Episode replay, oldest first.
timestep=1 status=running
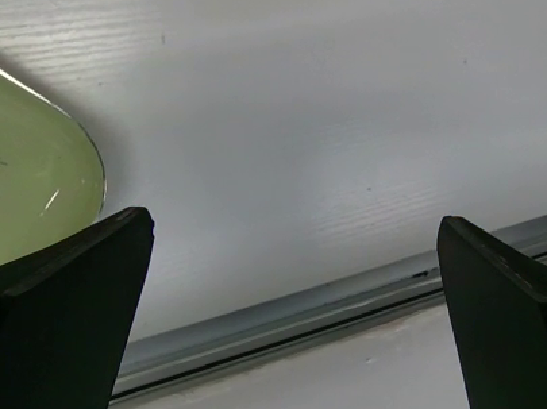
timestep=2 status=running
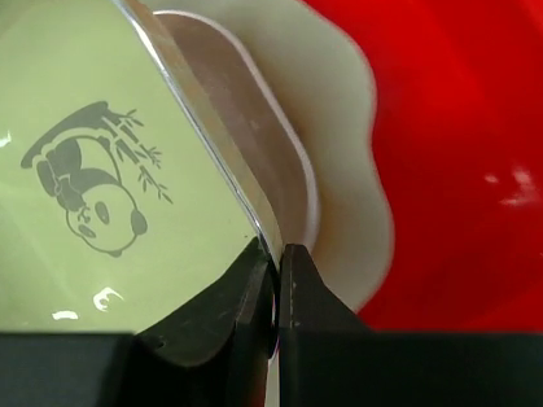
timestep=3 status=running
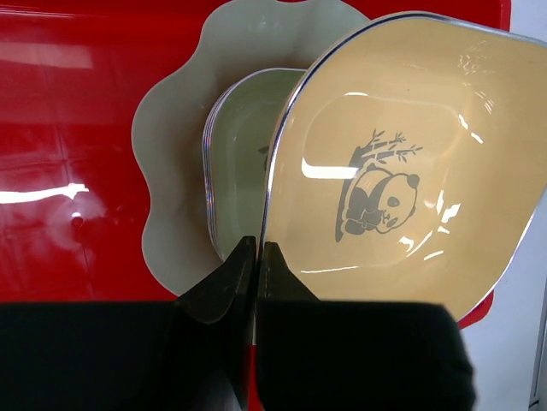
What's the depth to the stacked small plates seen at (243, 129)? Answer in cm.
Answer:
22.0 cm.
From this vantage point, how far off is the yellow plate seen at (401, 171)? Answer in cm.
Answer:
17.0 cm.
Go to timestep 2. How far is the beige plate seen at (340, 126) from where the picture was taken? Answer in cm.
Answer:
20.6 cm.
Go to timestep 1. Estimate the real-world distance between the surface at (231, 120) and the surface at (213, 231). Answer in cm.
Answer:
7.3 cm.
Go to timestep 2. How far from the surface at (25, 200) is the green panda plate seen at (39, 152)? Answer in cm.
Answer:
2.0 cm.
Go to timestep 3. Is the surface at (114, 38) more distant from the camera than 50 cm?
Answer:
No.
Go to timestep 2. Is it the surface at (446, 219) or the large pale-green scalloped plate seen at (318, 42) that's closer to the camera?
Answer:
The large pale-green scalloped plate seen at (318, 42).
